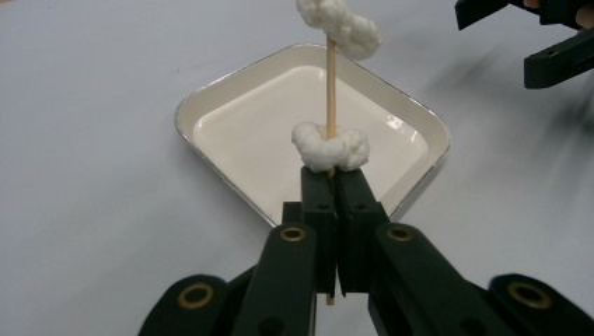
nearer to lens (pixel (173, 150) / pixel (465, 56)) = Pixel (173, 150).
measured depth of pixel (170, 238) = 165mm.
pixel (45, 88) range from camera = 222mm.
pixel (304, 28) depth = 313mm.
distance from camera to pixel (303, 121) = 228mm.
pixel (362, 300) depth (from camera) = 158mm.
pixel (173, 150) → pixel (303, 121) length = 94mm.
